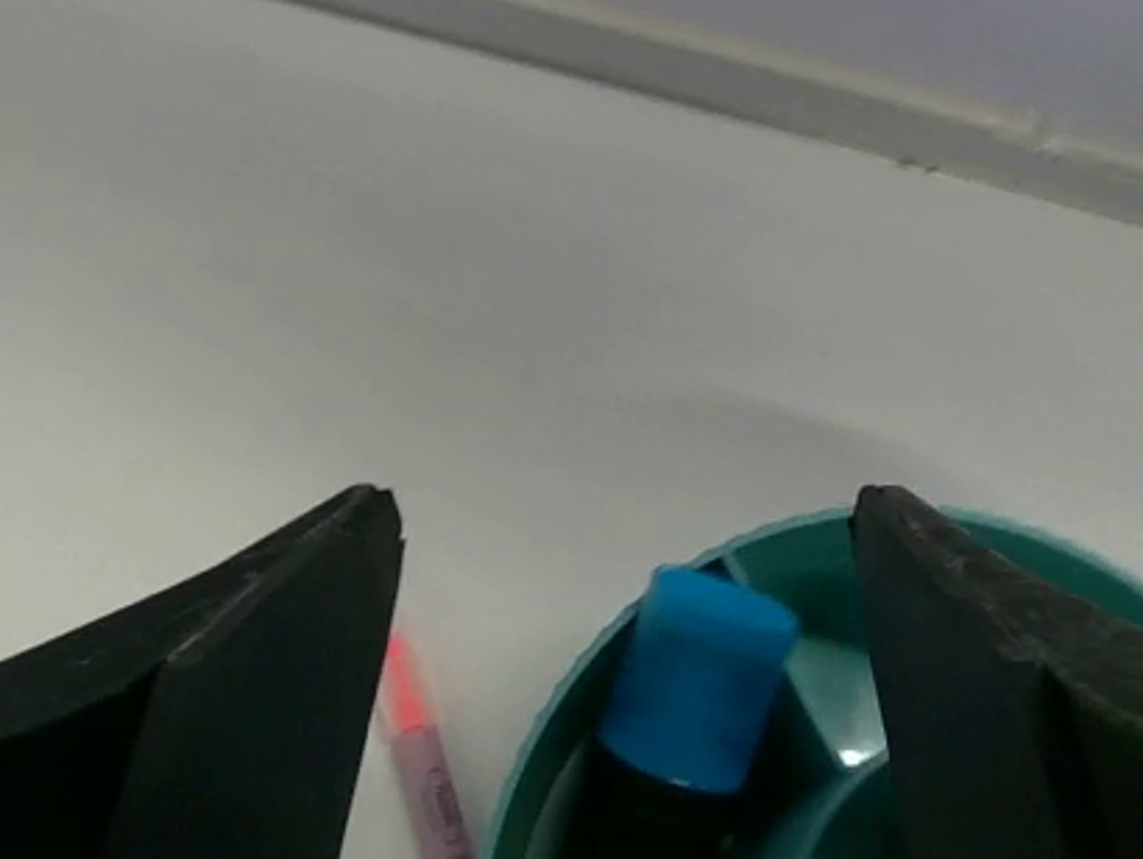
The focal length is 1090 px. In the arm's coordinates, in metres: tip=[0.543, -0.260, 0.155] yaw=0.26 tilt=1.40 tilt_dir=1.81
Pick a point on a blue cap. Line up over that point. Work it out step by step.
Blue cap: pixel (698, 679)
Where the gripper would land: (580, 723)
Offset right in the picture ≈ 0.015 m
Offset up in the picture ≈ -0.015 m (measured parallel to the ground, though from here the point appears above the landing spot)
Picture right, in the arm's axes = (cos(yaw), sin(yaw)) = (cos(0.26), sin(0.26)) = (0.966, 0.257)
Picture up, in the arm's axes = (-sin(yaw), cos(yaw)) = (-0.257, 0.966)
Move = offset right × picture right + offset up × picture up = 0.015 × (0.966, 0.257) + (-0.015) × (-0.257, 0.966) = (0.018, -0.011) m
New position = tip + move = (0.543, -0.260) + (0.018, -0.011) = (0.561, -0.271) m
Distance to move = √(0.018² + (-0.011)²) = 0.021 m
Lined up before the move (within 0.02 m)? 0.021 ≥ 0.02, so no
